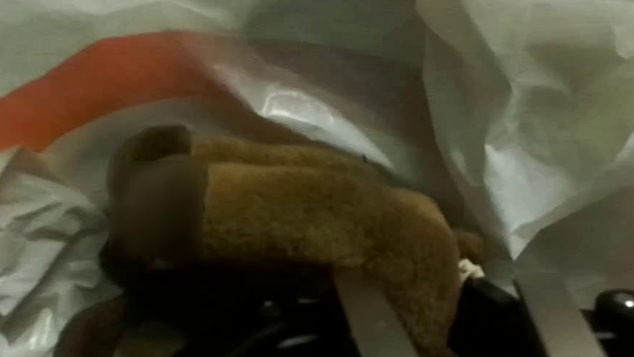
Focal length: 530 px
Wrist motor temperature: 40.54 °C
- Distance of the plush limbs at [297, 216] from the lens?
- 120 mm
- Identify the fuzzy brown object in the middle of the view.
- A plush toy
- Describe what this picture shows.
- A dim, blurry close-up shows a brown plush toy lying against crumpled white plastic with a red-orange band, with gripper parts visible at the bottom edge.
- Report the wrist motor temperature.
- 40.54 °C
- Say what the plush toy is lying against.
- Crumpled white plastic
